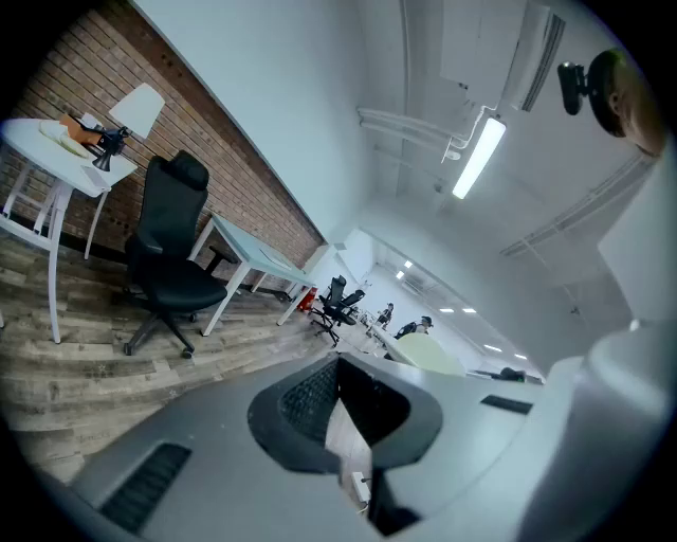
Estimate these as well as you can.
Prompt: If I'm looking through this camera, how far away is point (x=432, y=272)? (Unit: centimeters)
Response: Its depth is about 279.3 centimeters.

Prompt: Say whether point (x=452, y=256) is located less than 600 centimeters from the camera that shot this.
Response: Yes

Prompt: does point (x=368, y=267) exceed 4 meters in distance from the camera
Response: Yes

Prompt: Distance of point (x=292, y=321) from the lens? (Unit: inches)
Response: Point (x=292, y=321) sits about 100.0 inches away.

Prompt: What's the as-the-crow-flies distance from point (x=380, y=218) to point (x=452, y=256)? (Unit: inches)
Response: 65.3 inches or so.

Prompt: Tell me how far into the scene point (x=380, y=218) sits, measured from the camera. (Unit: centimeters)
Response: It's roughly 324.6 centimeters from the lens.

